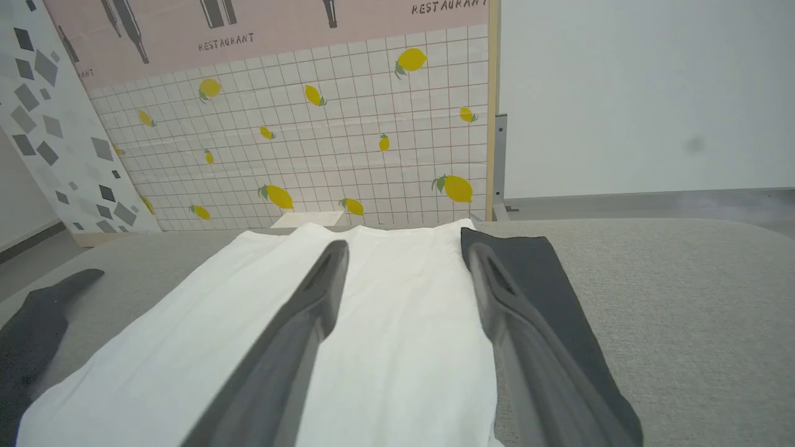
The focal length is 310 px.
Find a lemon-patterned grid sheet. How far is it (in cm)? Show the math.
Position in the image: (338, 126)
Edge pixels: (287, 53), (305, 210)
Span in the image = √((305 − 287)² + (210 − 53)²) = 158 px
True span ≈ 46.4 cm
Depth = focal length × true span ÷ span in the image = 310 × 46.4 ÷ 158 = 91.0 cm
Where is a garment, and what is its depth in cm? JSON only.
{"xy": [525, 253], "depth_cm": 32.4}
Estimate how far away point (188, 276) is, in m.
0.36
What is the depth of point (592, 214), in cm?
103.7
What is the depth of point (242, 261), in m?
0.38
